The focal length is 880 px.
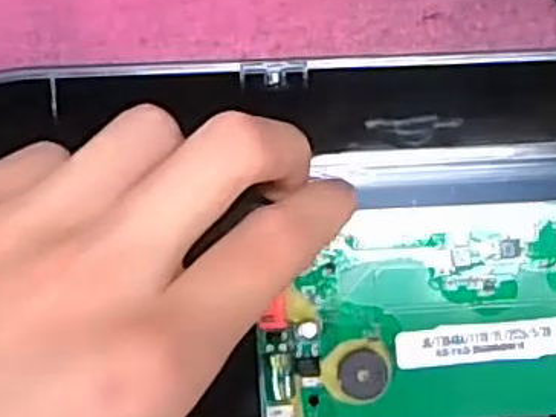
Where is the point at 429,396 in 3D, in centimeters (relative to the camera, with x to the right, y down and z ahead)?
(4.3, 5.3, 24.3)

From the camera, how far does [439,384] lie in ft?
0.80

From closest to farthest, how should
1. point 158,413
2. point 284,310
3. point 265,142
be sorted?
point 158,413, point 265,142, point 284,310

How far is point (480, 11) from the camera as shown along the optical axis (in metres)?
0.26

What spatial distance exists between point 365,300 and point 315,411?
0.03m

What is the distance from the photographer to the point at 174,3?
257 mm

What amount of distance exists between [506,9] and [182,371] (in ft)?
0.48

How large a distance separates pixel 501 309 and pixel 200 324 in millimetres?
95

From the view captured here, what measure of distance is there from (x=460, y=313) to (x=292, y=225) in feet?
0.21

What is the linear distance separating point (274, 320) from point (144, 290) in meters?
0.06

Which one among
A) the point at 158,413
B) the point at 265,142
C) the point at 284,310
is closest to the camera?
the point at 158,413

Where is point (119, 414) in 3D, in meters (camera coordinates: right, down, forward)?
(-0.032, 0.042, 0.180)

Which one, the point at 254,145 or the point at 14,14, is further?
the point at 14,14

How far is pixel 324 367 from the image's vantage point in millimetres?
240

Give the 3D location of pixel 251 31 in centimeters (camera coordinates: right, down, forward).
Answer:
(-0.7, -5.0, 25.7)

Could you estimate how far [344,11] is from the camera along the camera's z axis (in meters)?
0.26

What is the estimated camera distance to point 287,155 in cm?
21.8

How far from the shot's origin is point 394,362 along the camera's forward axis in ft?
0.79

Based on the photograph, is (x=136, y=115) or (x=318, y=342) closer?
(x=136, y=115)

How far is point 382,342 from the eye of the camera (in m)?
0.24

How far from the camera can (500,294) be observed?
242 mm

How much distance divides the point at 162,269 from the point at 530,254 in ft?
0.36
